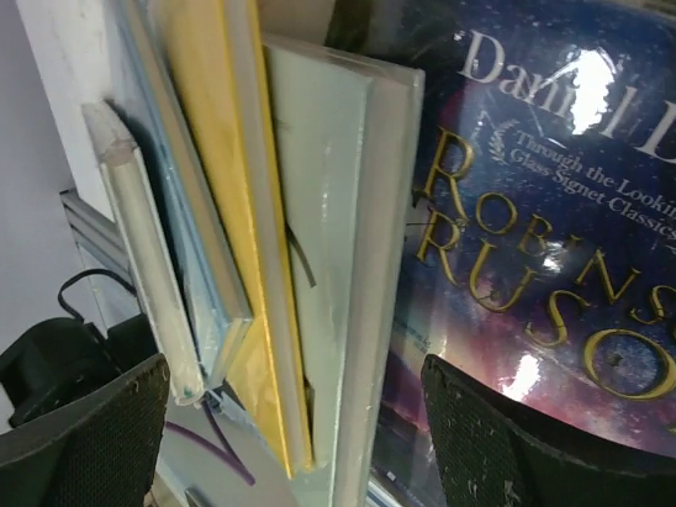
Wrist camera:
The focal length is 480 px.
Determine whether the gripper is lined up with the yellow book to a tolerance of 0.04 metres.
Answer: No.
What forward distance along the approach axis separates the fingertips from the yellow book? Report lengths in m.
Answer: 0.094 metres.
